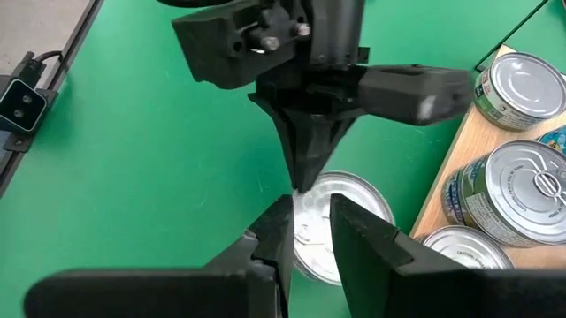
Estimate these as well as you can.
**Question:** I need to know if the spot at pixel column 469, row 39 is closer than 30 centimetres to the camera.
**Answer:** No

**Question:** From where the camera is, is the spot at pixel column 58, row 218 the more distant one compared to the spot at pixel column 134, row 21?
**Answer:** No

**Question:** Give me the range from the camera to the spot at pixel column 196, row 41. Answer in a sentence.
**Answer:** Judging by eye, the spot at pixel column 196, row 41 is 13.9 centimetres from the camera.

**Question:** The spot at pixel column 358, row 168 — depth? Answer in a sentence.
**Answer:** The distance from the camera to the spot at pixel column 358, row 168 is 33.7 centimetres.

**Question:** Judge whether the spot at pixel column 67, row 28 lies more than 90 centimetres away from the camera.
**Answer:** No

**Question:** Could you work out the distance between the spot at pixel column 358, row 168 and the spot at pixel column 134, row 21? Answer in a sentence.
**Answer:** The Euclidean distance from the spot at pixel column 358, row 168 to the spot at pixel column 134, row 21 measures 35.5 centimetres.

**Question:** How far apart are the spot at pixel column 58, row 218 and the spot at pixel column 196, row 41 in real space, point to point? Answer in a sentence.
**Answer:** The vector from the spot at pixel column 58, row 218 to the spot at pixel column 196, row 41 has a length of 26.4 centimetres.

